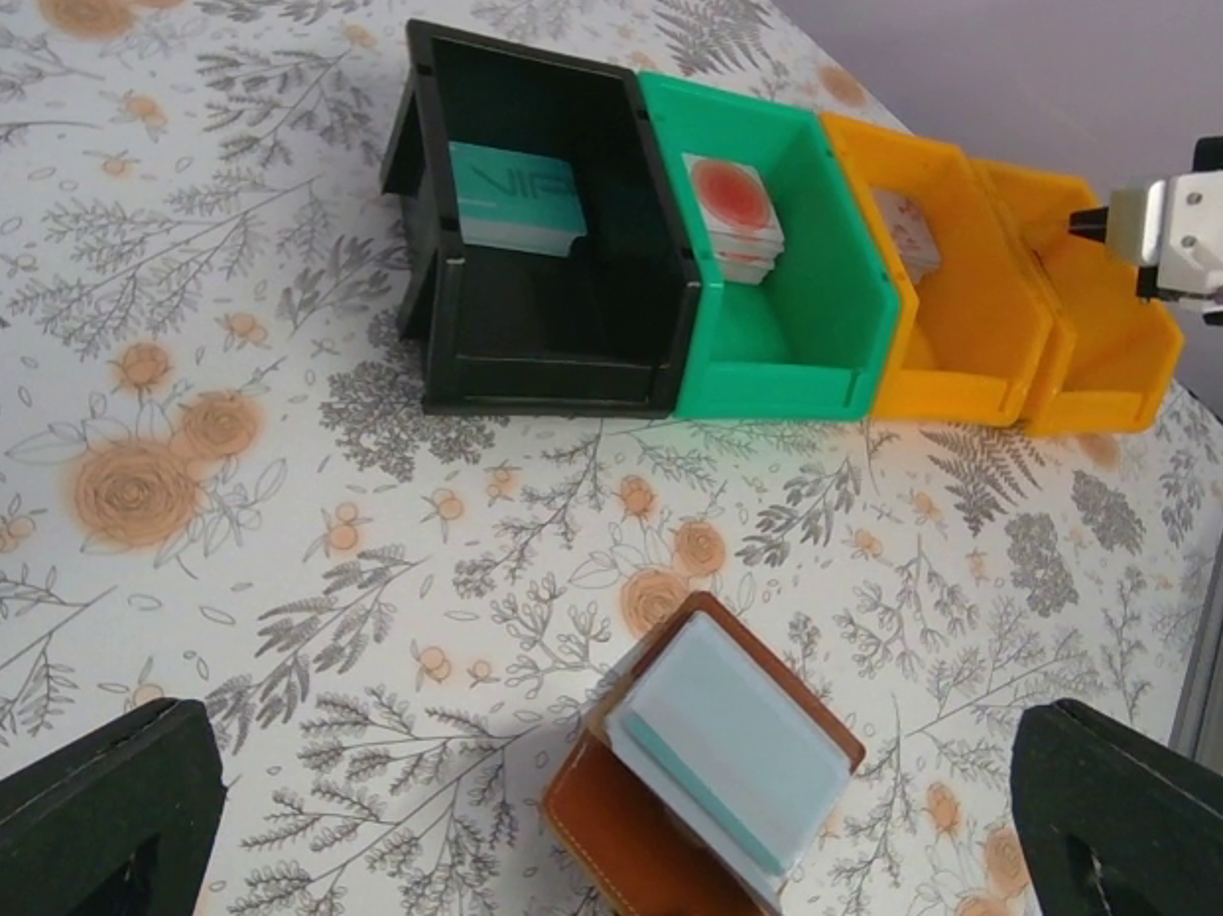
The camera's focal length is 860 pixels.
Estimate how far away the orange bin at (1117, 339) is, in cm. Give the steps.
Real size: about 18.4 cm
Opposite edges: (1065, 175), (1113, 431)
Size in pixels = sqrt((1113 - 1065)^2 + (431 - 175)^2) = 260 px
Depth = focal length * real size / size in pixels = 860 * 18.4 / 260 = 60.9 cm
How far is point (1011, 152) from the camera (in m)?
0.729
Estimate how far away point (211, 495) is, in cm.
32.9
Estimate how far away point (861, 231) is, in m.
0.454
